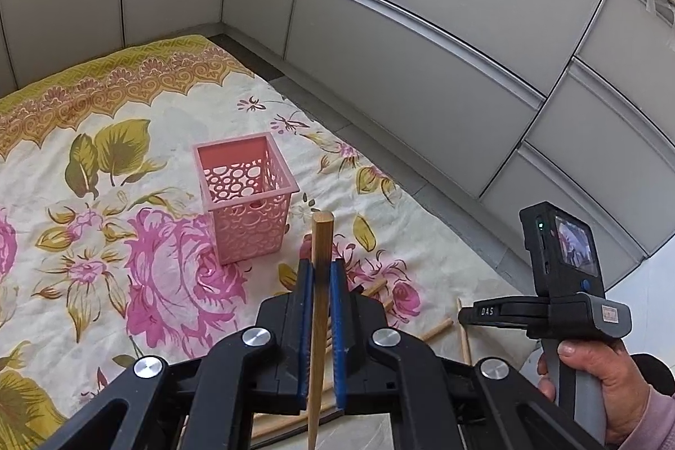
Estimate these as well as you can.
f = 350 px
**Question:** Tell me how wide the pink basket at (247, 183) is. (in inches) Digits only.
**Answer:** 3.1

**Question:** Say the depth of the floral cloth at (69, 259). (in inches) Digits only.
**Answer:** 11.3

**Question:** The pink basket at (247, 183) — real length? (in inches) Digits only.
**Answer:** 4.6

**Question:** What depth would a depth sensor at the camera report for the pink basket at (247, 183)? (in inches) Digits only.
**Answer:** 14.0

